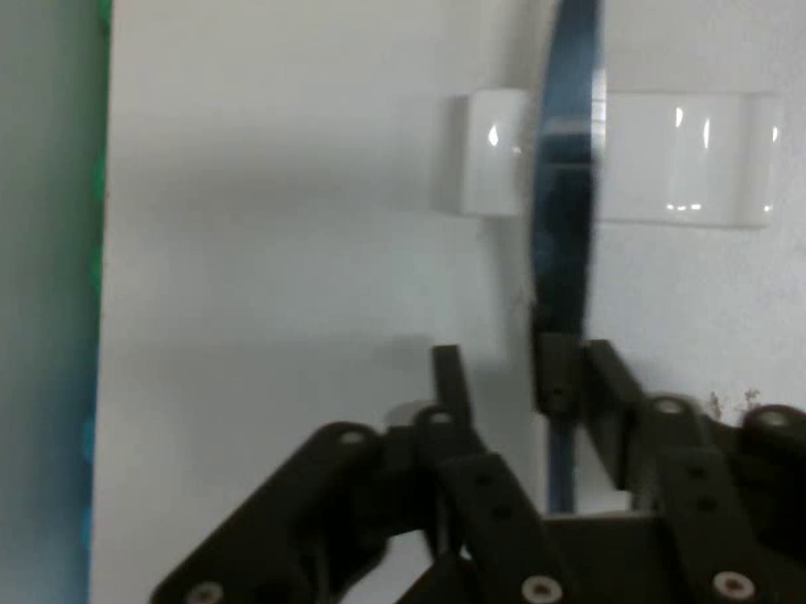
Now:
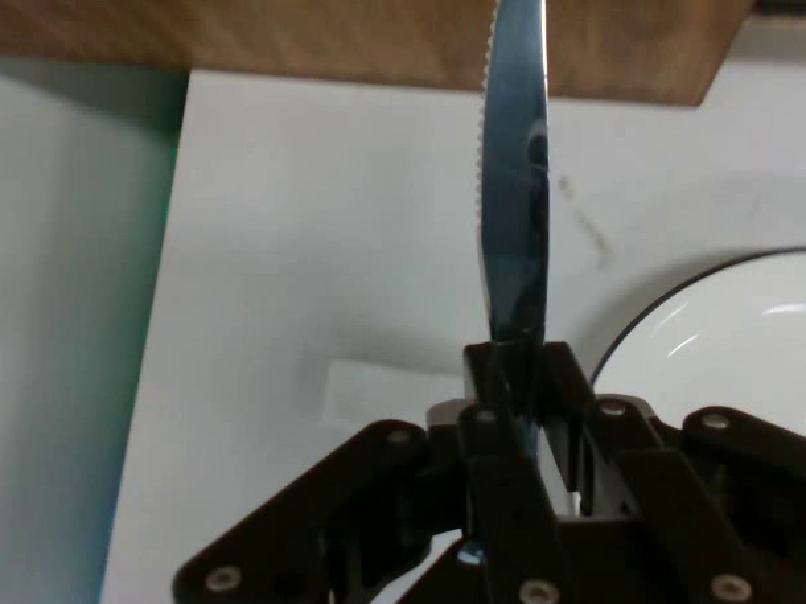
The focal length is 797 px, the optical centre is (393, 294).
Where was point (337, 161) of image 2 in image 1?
out of view
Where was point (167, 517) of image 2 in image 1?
[187, 428]
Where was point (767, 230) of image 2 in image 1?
out of view
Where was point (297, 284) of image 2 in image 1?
[371, 6]
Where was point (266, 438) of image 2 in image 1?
[342, 282]
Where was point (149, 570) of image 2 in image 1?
[168, 514]
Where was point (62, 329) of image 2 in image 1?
out of view
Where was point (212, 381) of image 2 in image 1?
[236, 195]
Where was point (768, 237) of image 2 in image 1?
out of view
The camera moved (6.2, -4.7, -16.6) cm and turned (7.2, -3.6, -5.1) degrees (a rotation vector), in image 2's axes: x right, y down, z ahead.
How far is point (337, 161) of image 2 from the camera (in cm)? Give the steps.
In image 1: out of view, so can't triangulate
Depth by eye ≈ 40.0 cm
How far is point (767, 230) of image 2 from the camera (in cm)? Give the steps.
In image 1: out of view, so can't triangulate
Depth by eye ≈ 35.7 cm
